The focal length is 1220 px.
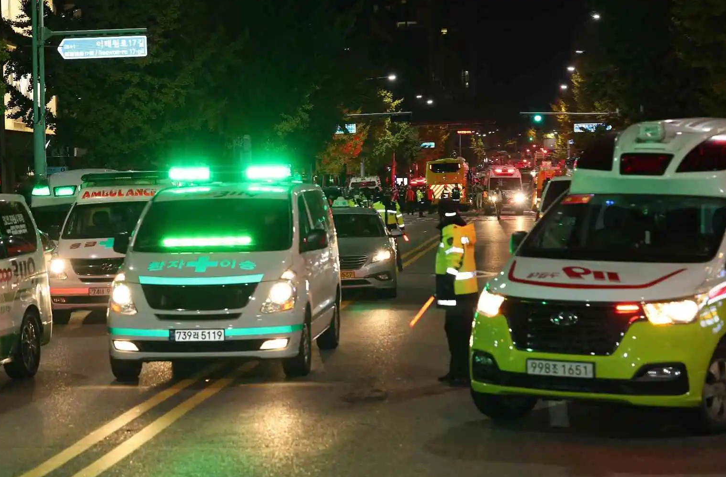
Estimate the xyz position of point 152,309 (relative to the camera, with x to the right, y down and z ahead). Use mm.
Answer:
(-1886, 632, 10909)

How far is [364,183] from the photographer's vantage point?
69.4 m

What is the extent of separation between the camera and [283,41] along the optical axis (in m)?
47.5

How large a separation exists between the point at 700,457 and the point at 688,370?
0.62m

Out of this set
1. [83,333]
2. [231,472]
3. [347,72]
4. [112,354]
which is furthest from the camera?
[347,72]

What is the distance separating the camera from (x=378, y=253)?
19.4 meters

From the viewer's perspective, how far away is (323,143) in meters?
54.3

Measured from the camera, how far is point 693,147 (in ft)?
31.2

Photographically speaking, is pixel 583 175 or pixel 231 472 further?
pixel 583 175

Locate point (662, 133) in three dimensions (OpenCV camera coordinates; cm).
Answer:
(236, -83, 962)

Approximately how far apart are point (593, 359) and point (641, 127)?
7.55ft

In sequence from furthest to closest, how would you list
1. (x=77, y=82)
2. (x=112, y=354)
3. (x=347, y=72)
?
(x=347, y=72) → (x=77, y=82) → (x=112, y=354)

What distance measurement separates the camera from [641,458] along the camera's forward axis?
25.8ft

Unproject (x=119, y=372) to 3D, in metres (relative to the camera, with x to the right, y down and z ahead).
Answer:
(-2.24, 1.23, 11.23)

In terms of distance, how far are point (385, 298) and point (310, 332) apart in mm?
8253

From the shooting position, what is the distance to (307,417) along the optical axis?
9.34m

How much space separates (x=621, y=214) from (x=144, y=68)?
25.7 metres

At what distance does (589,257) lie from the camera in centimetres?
909

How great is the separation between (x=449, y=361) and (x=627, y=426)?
350 centimetres

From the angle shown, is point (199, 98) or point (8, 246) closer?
point (8, 246)

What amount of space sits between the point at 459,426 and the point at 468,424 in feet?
0.40

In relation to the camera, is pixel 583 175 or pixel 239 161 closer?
pixel 583 175

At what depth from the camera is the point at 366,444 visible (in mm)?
8346
